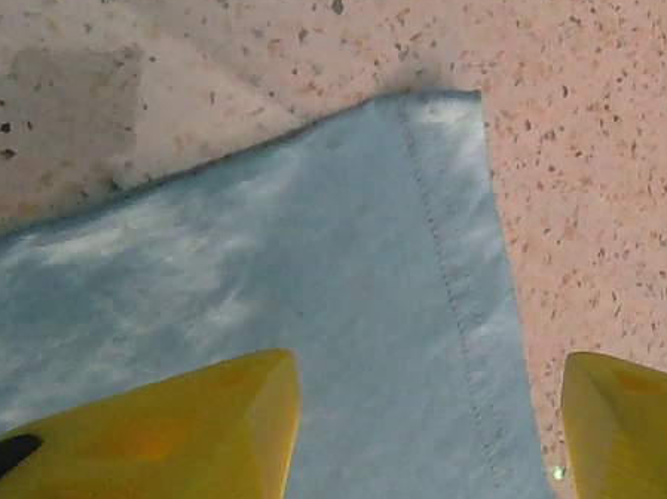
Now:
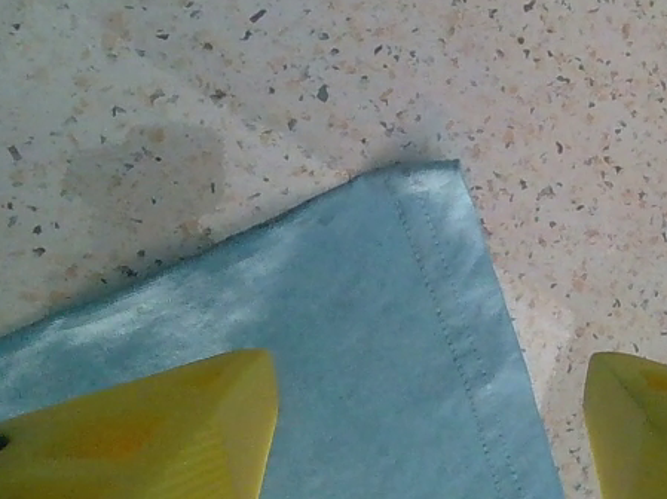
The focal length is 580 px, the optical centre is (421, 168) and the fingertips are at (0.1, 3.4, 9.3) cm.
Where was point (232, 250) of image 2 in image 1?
[233, 169]
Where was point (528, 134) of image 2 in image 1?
[537, 73]
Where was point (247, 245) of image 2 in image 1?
[249, 165]
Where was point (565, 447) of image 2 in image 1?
[542, 390]
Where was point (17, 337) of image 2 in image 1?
out of view
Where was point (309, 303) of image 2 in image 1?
[310, 233]
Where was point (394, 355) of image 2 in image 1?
[392, 293]
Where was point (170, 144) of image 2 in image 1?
[166, 43]
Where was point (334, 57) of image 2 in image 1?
out of view
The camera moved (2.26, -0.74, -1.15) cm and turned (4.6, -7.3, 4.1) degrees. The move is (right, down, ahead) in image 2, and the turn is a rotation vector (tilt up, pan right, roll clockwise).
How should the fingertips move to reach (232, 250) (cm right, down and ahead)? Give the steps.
Same point in image 1: (233, 169)
Lens distortion: small
Corrected for the turn = (233, 169) rotated by (-4.6, 7.3, -4.1) degrees = (313, 225)
Shift in x = 313 − 232 = 81 px
Pixels from centre = 313 − 421 = -108 px
Depth = (focal length × move right − pixels from centre × move ahead) ÷ shift = (580 × 2.26 − (-108) × (-1.15)) ÷ 81 = (1310.8 − 124.2) ÷ 81 = 1186.6 ÷ 81 = 14.6 cm
Right of the camera = (x − centre x) × depth ÷ focal length = (232 − 421) × 14.6 ÷ 580 = -4.8 cm
Down from the camera = (y − centre y) × depth ÷ focal length = (250 − 168) × 14.6 ÷ 580 = 2.1 cm
From the fingertips = (right, down, depth) − fingertips = (-4.8, 2.1, 14.6) − (0.1, 3.4, 9.3) = (-4.9, -1.3, 5.3) cm
Would closing now pinch that exact spot? no
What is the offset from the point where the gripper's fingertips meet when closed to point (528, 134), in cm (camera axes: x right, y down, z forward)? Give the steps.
Same point in image 1: (537, 73)
Lens distortion: small
Corrected for the turn = (537, 73) rotated by (-4.6, 7.3, -4.1) degrees = (609, 107)
Shift in x = 609 − 528 = 81 px
Pixels from centre = 609 − 421 = 188 px
Depth = (focal length × move right − pixels from centre × move ahead) ÷ shift = (580 × 2.26 − 188 × (-1.15)) ÷ 81 = (1310.8 − (-216.2)) ÷ 81 = 1527 ÷ 81 = 18.9 cm
Right of the camera = (x − centre x) × depth ÷ focal length = (528 − 421) × 18.9 ÷ 580 = 3.5 cm
Down from the camera = (y − centre y) × depth ÷ focal length = (134 − 168) × 18.9 ÷ 580 = -1.1 cm
From the fingertips = (right, down, depth) − fingertips = (3.5, -1.1, 18.9) − (0.1, 3.4, 9.3) = (3.4, -4.5, 9.6) cm
Would closing now pinch that exact spot? no
